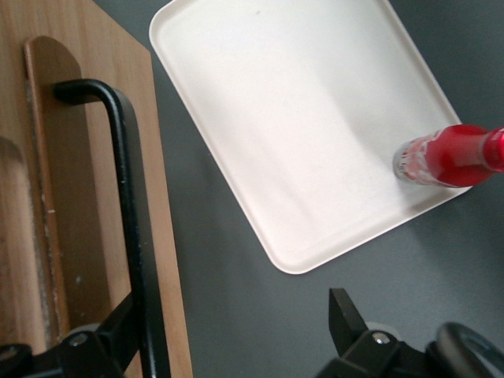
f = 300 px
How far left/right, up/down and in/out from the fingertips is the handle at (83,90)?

6.9 centimetres to the left, 10.0 centimetres up and 0.6 centimetres back to get there.

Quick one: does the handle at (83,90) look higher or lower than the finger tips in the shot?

In the shot, the handle at (83,90) appears higher than the finger tips.

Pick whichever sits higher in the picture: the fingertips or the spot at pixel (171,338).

The fingertips are higher in the picture.

